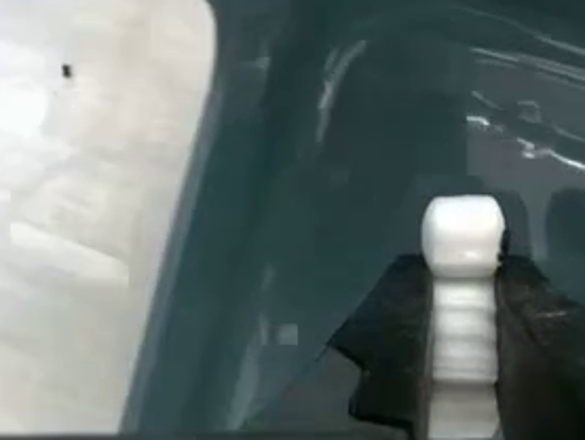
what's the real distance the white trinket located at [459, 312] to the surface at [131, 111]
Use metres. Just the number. 0.075
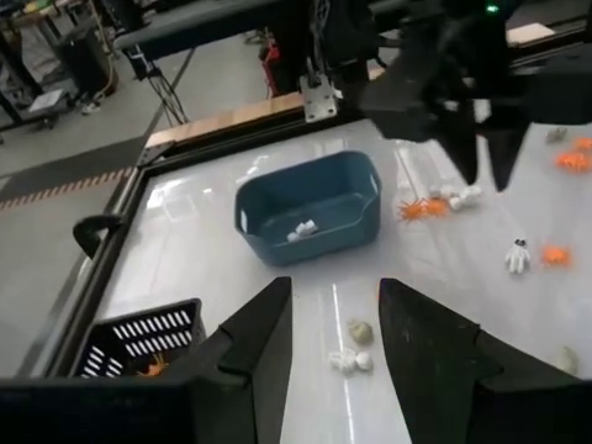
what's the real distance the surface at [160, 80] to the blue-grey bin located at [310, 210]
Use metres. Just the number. 0.768
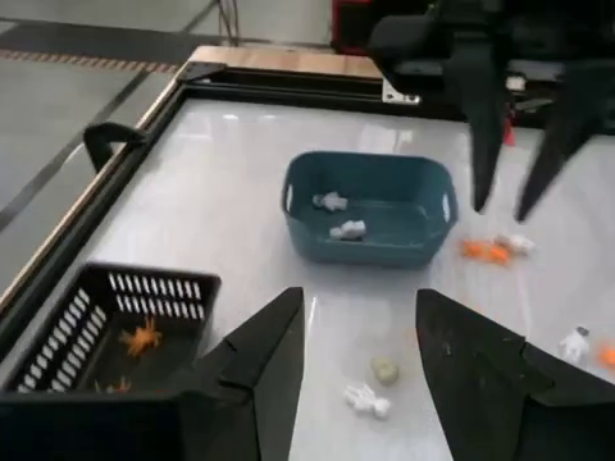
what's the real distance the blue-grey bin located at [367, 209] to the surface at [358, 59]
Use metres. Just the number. 0.337
